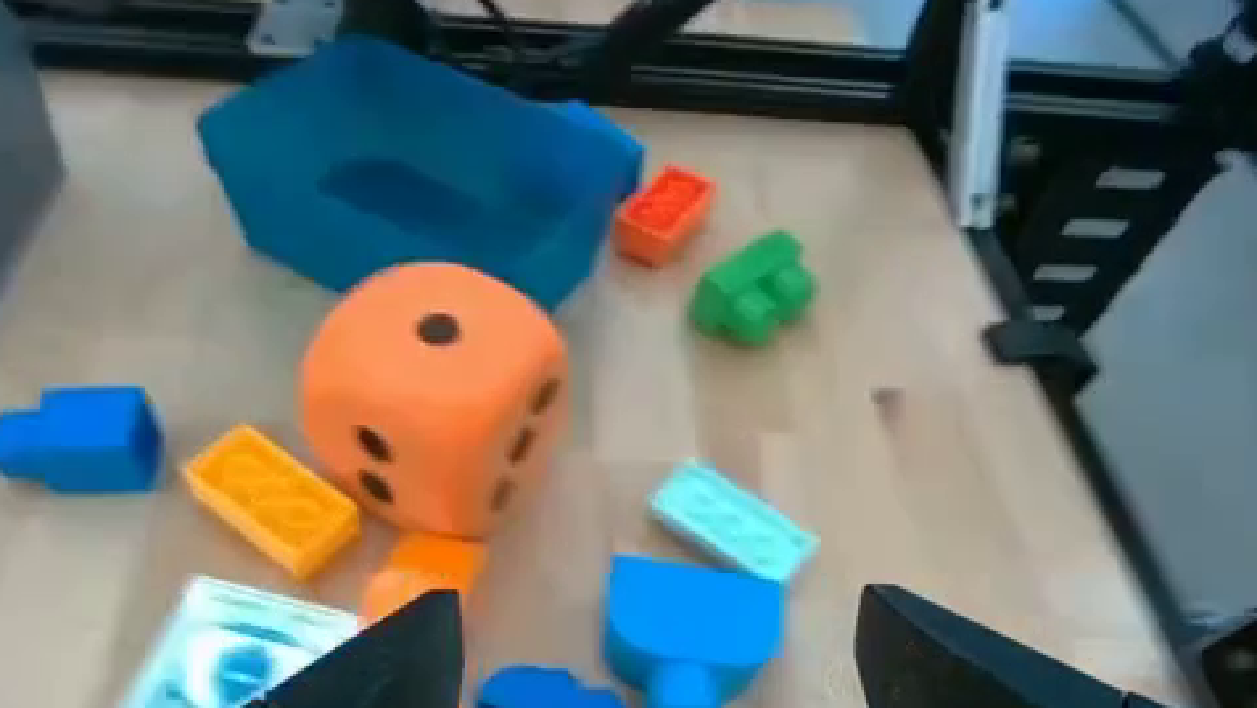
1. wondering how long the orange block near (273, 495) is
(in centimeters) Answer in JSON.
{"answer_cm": 7.1}
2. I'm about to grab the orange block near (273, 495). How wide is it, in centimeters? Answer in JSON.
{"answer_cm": 3.6}
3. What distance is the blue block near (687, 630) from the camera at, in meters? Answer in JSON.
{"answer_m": 0.303}
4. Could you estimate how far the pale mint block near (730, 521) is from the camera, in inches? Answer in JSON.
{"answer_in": 14.1}
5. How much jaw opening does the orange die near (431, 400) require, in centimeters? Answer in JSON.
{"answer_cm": 9.1}
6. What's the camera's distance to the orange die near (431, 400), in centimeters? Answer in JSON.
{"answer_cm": 29.4}
